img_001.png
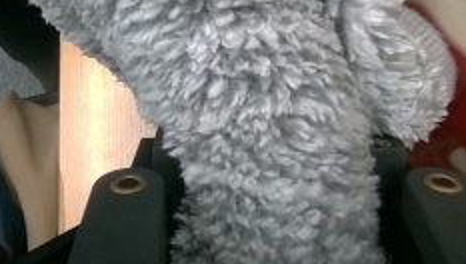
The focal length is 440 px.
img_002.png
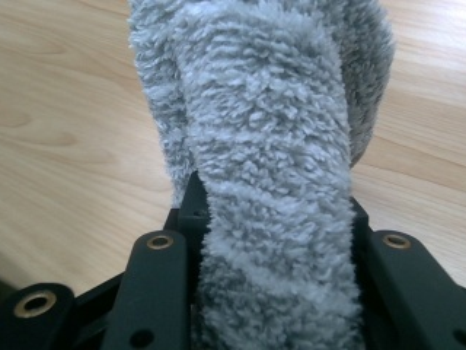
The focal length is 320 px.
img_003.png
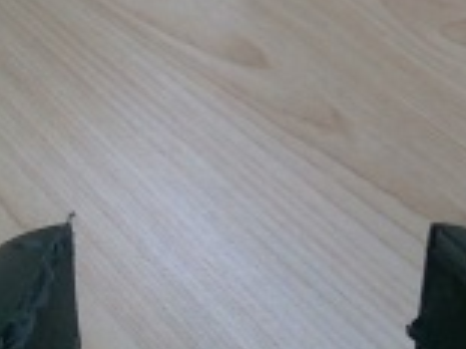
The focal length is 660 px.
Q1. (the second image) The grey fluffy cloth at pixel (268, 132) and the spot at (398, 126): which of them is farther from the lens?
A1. The spot at (398, 126) lies farther out.

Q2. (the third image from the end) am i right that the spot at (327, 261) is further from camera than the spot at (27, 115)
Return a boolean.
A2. False

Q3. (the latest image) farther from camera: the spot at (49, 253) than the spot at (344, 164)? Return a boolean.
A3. False

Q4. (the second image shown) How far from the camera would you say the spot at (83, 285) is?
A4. I'd estimate 0.172 meters.

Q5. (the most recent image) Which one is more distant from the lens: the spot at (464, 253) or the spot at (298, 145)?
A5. My answer is the spot at (298, 145).

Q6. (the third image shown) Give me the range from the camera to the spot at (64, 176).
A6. About 0.204 meters.

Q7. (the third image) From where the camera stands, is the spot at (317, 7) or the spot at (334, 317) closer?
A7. The spot at (334, 317) is nearer.

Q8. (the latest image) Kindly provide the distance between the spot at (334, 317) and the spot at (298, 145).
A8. Looks like 0.057 meters.

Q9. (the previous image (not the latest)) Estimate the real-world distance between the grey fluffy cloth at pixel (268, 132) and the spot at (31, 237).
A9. It's about 0.185 meters.

